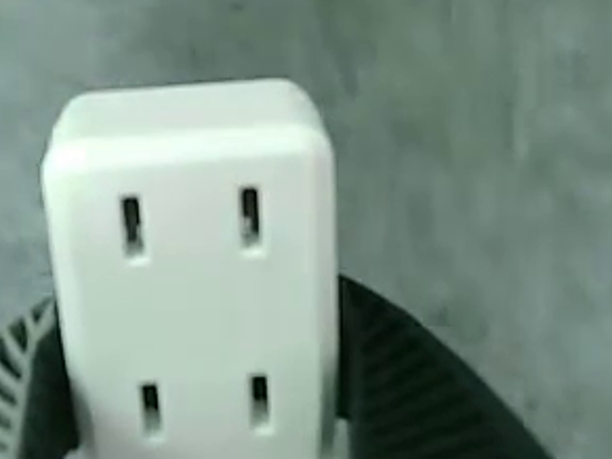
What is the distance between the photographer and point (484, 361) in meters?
0.17

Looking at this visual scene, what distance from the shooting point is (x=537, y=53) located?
0.14 metres

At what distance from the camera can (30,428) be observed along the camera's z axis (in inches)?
3.80

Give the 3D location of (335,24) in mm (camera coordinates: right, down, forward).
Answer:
(4, -29, 136)

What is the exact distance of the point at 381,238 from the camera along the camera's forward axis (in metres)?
0.15

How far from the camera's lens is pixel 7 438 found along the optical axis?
0.09 m

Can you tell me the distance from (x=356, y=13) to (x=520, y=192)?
0.04m

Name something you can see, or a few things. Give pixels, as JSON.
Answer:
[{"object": "white boxy plastic outlet block", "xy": [190, 247]}]

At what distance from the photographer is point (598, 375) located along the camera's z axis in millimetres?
172

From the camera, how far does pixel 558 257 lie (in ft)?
0.52

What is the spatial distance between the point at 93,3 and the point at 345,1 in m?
0.04

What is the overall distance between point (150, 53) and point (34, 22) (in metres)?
0.02

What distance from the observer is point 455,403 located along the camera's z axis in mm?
104

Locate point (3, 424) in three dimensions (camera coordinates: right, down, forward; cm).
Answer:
(-3.0, 1.9, 9.6)

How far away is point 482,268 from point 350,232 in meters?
0.02
